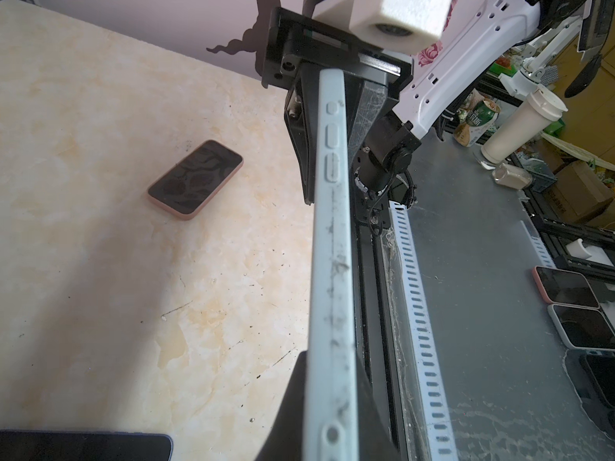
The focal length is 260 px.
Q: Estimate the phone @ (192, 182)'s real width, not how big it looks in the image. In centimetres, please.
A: 8 cm.
